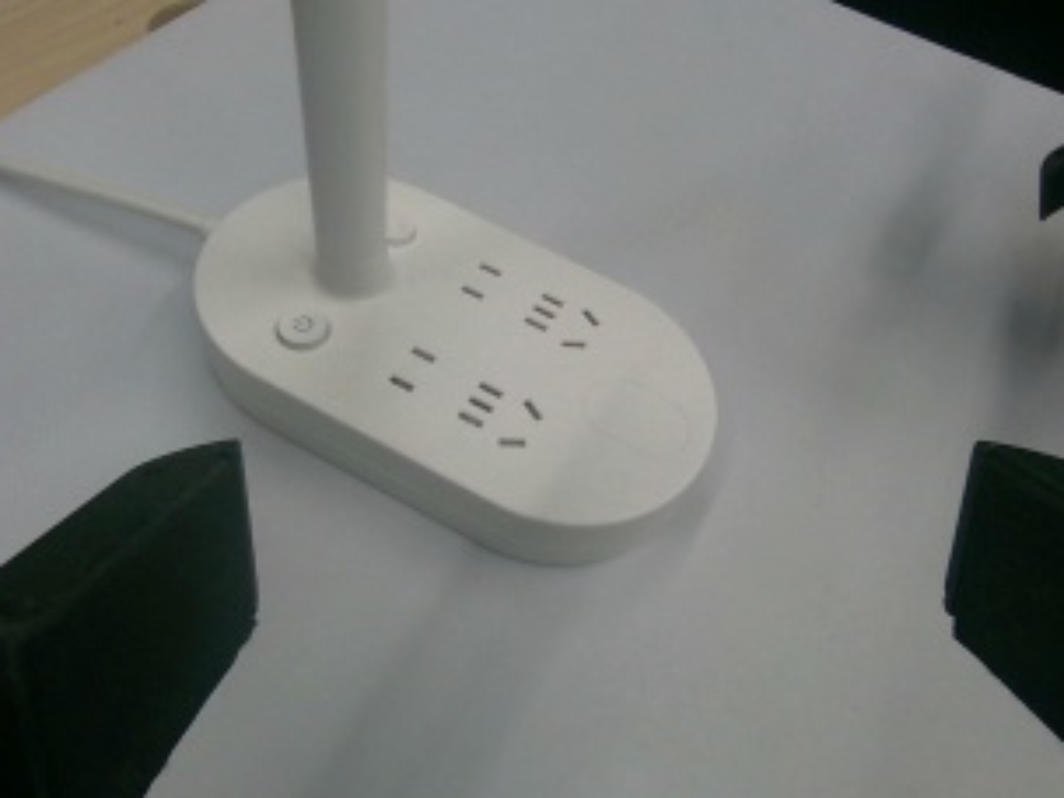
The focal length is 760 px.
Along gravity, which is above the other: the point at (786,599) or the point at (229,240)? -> the point at (229,240)
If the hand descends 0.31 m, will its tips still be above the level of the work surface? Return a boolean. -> false
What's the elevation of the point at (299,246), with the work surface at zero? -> 0.031 m
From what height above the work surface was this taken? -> 0.225 m
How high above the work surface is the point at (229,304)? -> 0.030 m
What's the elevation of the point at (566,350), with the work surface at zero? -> 0.031 m
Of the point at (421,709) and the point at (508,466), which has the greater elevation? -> the point at (508,466)
